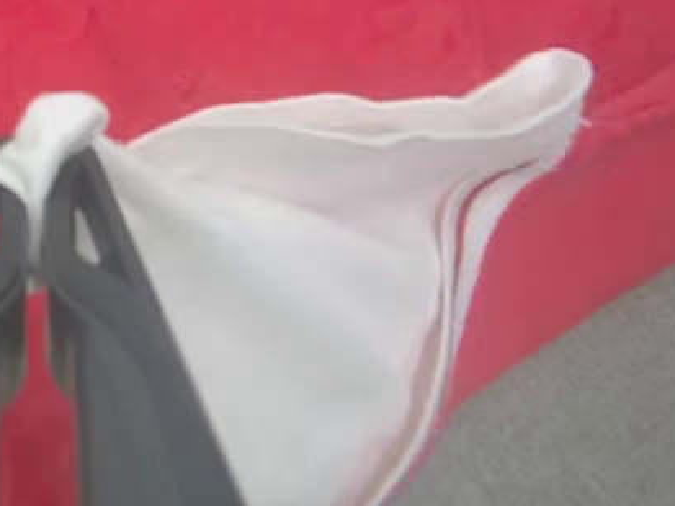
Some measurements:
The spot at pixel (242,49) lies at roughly 24.9 centimeters from the camera.
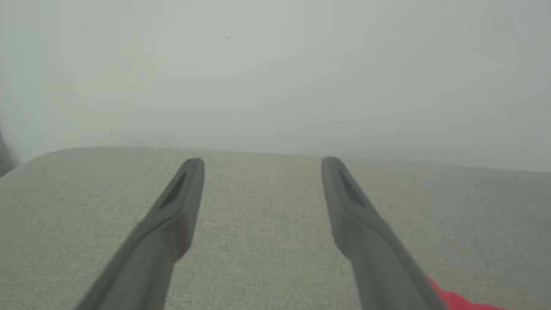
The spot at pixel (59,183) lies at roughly 38.4 centimeters from the camera.
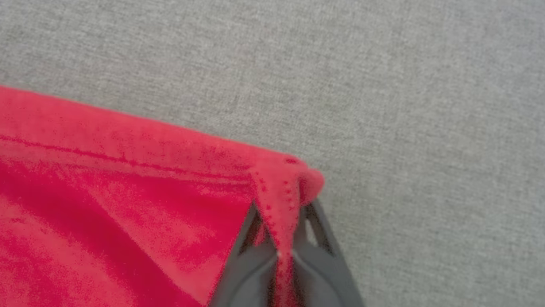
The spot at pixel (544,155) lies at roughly 18.4 centimeters from the camera.
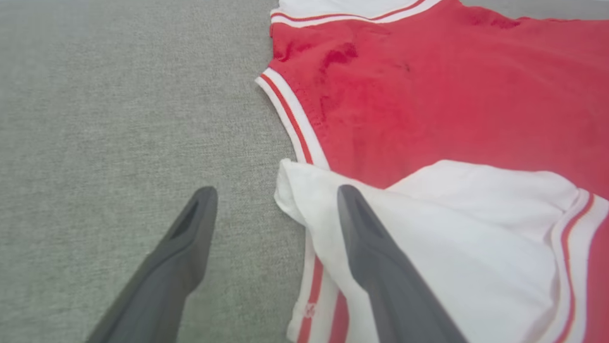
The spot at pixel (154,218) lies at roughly 14.0 centimeters from the camera.
